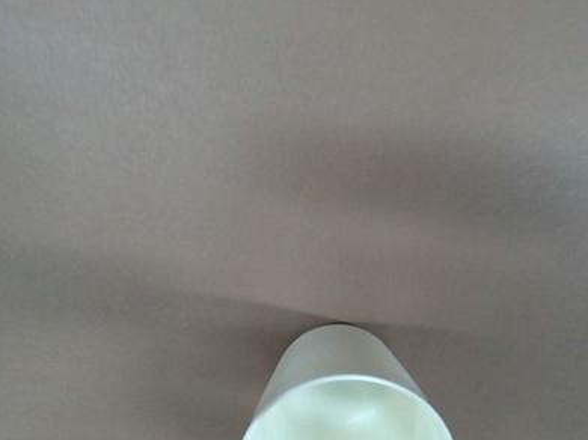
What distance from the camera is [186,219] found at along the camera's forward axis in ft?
0.869

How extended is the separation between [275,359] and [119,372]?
2.91 inches

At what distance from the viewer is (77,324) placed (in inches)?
10.76

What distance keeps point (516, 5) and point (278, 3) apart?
0.101m

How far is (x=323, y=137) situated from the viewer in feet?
0.849

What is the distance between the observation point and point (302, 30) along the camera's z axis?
0.252m

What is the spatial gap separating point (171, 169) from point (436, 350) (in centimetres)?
14.9

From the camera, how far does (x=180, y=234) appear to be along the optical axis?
0.266 metres

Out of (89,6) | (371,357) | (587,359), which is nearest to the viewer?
(371,357)

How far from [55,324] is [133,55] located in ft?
0.415

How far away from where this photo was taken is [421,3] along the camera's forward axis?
25.0cm

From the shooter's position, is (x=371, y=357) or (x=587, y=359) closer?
(x=371, y=357)

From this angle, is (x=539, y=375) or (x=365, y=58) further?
(x=539, y=375)

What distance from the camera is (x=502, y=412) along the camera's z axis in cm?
27.9

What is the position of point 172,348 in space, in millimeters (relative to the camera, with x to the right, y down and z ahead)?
(-57, 61, 275)

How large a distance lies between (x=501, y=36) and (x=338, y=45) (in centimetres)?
7.0

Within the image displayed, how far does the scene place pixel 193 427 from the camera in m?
0.282

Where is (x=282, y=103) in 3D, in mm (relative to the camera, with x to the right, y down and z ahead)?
(-4, -50, 257)

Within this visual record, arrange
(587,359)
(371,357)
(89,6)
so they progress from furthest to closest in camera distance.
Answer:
(587,359) → (89,6) → (371,357)

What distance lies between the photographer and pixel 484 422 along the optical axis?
280 mm

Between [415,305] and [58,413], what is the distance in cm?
17.9

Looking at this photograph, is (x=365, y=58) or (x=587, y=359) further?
(x=587, y=359)

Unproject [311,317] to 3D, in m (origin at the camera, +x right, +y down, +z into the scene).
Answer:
(0.008, 0.046, 0.272)
